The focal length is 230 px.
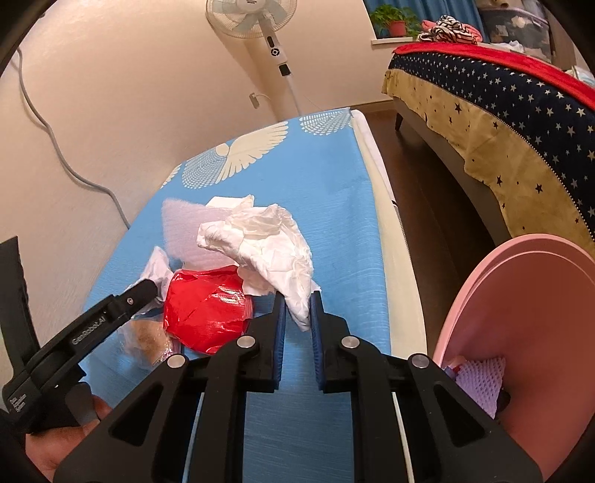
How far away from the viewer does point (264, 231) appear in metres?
0.14

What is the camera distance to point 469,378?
21.1cm

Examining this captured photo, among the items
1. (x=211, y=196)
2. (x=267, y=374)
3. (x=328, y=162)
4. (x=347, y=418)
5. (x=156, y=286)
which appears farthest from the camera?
(x=211, y=196)

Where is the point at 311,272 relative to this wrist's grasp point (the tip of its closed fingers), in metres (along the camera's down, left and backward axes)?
(-0.020, -0.007, -0.003)

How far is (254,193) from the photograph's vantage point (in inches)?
11.11

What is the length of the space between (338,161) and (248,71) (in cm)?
121.7

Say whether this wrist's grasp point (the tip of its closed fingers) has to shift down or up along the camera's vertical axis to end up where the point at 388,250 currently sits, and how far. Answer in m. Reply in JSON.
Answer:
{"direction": "up", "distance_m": 0.032}

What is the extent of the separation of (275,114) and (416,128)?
98.6 centimetres

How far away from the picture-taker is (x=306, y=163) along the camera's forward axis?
0.28 meters

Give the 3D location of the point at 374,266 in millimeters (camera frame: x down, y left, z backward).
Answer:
(15, -50, -142)

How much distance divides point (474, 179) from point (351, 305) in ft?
1.41

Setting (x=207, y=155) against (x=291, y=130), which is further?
(x=207, y=155)

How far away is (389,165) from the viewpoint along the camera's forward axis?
861 millimetres

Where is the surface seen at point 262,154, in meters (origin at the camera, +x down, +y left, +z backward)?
(-0.154, 0.059, -0.368)

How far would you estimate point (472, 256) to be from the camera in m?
0.49

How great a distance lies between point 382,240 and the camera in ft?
0.51

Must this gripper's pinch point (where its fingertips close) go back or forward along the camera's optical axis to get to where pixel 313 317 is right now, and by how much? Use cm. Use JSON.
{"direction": "back", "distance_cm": 3.1}

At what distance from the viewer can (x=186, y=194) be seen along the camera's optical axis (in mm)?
381

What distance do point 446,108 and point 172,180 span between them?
66.4cm

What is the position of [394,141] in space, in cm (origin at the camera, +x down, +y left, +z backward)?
(-51.0, -47.8, -97.9)

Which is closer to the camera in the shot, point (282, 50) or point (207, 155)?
point (207, 155)

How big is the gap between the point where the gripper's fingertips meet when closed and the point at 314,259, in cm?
5.2

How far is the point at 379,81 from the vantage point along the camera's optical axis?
1.08m

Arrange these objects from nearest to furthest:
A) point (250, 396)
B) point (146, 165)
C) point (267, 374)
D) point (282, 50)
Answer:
1. point (267, 374)
2. point (250, 396)
3. point (146, 165)
4. point (282, 50)

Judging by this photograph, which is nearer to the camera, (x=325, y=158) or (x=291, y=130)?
(x=325, y=158)

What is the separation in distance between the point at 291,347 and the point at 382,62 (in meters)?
1.54

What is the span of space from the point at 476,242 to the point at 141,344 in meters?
0.74
